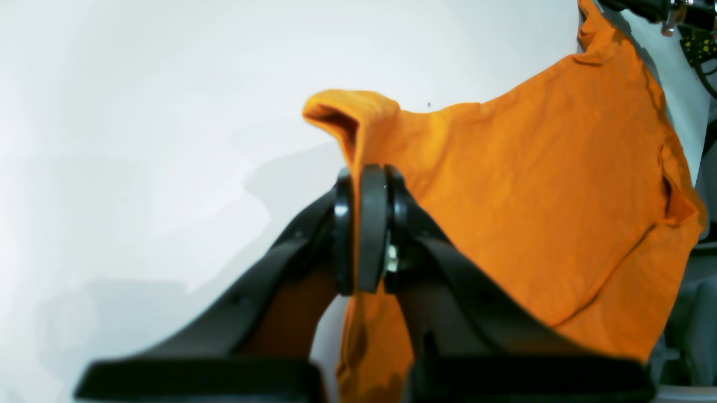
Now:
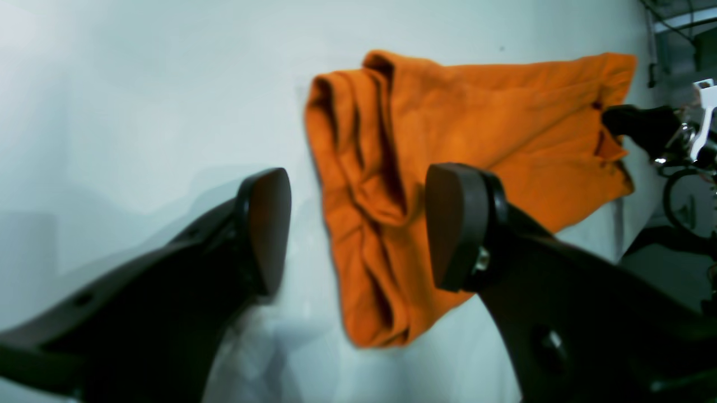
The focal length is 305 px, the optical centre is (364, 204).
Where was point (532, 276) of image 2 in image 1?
on the gripper
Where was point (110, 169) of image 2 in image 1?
out of view
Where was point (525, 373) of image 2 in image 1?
on the gripper
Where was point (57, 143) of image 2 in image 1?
out of view
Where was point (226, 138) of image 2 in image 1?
out of view
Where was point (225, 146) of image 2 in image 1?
out of view
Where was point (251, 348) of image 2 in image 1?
out of view
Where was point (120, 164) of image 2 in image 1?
out of view
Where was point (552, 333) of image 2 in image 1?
on the gripper
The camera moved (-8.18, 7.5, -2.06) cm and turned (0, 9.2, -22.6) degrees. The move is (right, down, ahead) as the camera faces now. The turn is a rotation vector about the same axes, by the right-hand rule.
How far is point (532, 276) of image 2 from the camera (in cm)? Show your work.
Match in image 1: it moves with the camera, so can't triangulate
Depth by eye ≈ 7.1 cm
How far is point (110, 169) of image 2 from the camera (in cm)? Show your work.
Match in image 1: out of view, so can't triangulate
Depth by eye ≈ 9.9 cm
